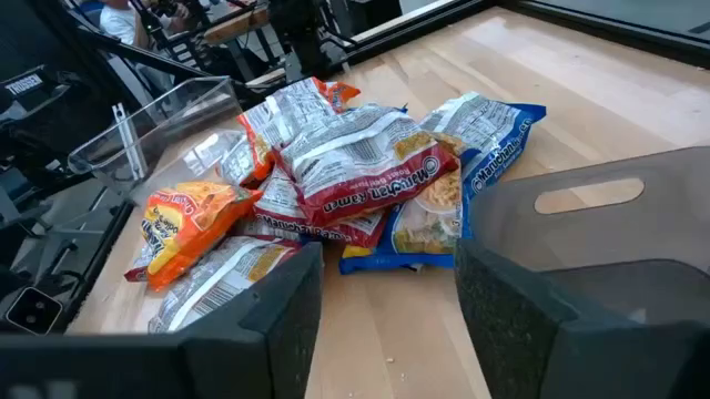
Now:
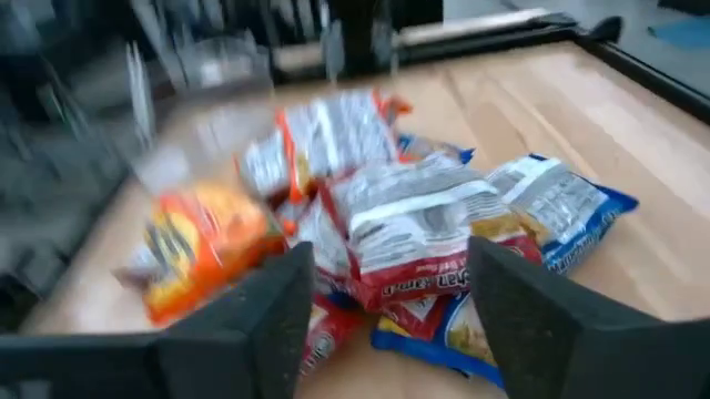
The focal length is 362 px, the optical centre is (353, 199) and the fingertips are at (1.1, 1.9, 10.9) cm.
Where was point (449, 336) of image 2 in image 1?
[395, 241]
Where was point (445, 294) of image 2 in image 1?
[383, 207]
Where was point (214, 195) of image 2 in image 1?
[193, 186]
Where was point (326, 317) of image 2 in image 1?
[290, 251]
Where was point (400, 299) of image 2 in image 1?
[343, 215]
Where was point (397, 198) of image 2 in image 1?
[328, 140]
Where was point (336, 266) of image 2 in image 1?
[295, 210]
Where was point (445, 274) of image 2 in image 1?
[376, 188]
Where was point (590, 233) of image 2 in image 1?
[511, 142]
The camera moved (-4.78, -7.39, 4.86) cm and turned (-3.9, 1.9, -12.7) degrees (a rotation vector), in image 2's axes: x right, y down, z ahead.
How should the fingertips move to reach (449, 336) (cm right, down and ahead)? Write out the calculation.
Match in image 1: (395, 241)
Lens distortion: small
Corrected for the turn = (395, 241) rotated by (3.9, -1.9, 12.7) degrees = (375, 223)
Disparity in y = 223 - 336 = -113 px
Pixels from centre = 223 - 199 = 24 px
Depth = (focal length * move down - pixels from centre * move ahead) / disparity = (362 * (-7.39) - 24 * 4.86) / (-113) = (-2675.18 - 116.64) / (-113) = -2791.82 / (-113) = 24.7 cm
Right of the camera = (x - centre x) * depth / focal length = (449 - 353) * 24.7 / 362 = 6.6 cm
Down from the camera = (y - centre y) * depth / focal length = (336 - 199) * 24.7 / 362 = 9.3 cm
Offset = (right, down, depth) - fingertips = (6.6, 9.3, 24.7) - (1.1, 1.9, 10.9) = (5.5, 7.4, 13.8) cm
Is that point where the fingertips would close? no
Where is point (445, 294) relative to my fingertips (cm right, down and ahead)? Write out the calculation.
Match in image 1: (383, 207)
Lens distortion: small
Corrected for the turn = (383, 207) rotated by (3.9, -1.9, 12.7) degrees = (371, 188)
Disparity in y = 188 - 294 = -106 px
Pixels from centre = 188 - 199 = -11 px
Depth = (focal length * move down - pixels from centre * move ahead) / disparity = (362 * (-7.39) - (-11) * 4.86) / (-106) = (-2675.18 - (-53.46)) / (-106) = -2621.72 / (-106) = 24.7 cm
Right of the camera = (x - centre x) * depth / focal length = (445 - 353) * 24.7 / 362 = 6.3 cm
Down from the camera = (y - centre y) * depth / focal length = (294 - 199) * 24.7 / 362 = 6.5 cm
Offset = (right, down, depth) - fingertips = (6.3, 6.5, 24.7) - (1.1, 1.9, 10.9) = (5.2, 4.6, 13.8) cm
Is that point where the fingertips would close? no
